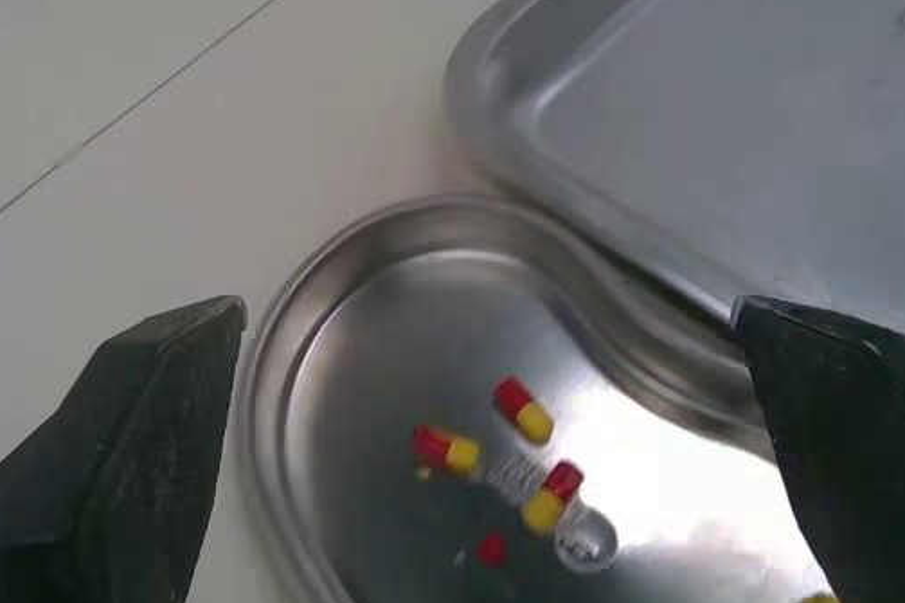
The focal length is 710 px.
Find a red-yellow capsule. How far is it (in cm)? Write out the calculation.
Pixel: (438, 449)
Edge pixels: (413, 440), (479, 462)
Apparent size = √((479 − 413)² + (462 − 440)²) = 70 px
Real size ≈ 1.8 cm
Distance = focal length × real size / apparent size = 710 × 1.8 / 70 = 18.3 cm
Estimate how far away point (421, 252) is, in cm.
21.3
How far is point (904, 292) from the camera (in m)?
0.190
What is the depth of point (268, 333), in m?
0.188
